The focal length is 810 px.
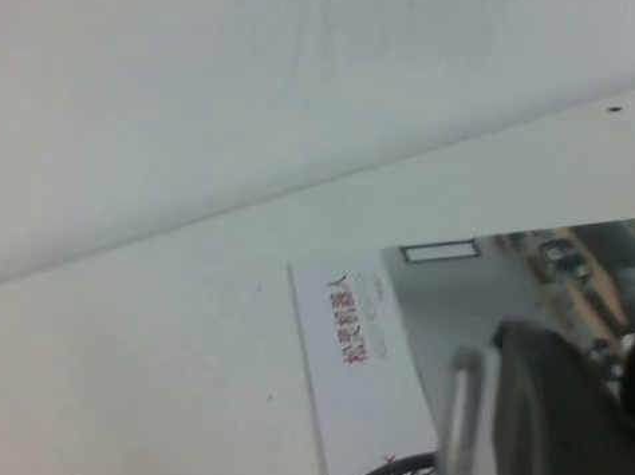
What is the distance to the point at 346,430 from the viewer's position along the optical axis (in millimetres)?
368

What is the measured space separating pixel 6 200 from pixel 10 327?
69 mm

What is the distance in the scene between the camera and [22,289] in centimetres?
45.9

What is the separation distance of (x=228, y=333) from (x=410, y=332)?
3.66 inches

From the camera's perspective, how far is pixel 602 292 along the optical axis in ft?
1.409

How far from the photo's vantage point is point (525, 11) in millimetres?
477

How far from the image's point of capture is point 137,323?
430 mm

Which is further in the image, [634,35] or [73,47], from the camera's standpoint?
[634,35]

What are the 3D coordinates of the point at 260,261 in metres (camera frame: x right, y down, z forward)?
(-0.033, 0.014, 0.464)

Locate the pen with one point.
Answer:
[453, 440]

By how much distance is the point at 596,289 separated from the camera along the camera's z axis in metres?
0.432

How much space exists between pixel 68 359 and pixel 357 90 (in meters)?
0.216

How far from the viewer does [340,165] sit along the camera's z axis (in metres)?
0.497

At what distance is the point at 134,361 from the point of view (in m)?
0.406

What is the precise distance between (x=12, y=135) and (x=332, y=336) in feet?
0.626

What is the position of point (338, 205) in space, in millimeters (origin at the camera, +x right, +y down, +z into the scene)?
(13, -20, 499)
